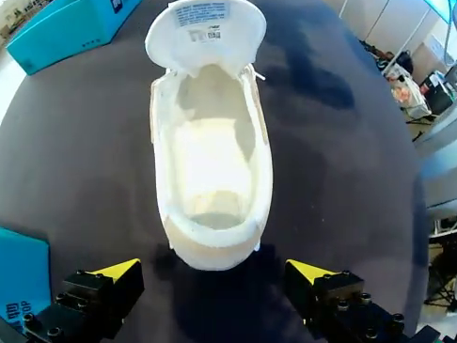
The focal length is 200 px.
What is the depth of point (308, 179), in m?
0.224
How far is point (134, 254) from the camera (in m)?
0.201
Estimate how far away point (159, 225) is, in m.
0.210
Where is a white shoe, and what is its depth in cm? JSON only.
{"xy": [212, 146], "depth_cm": 21.9}
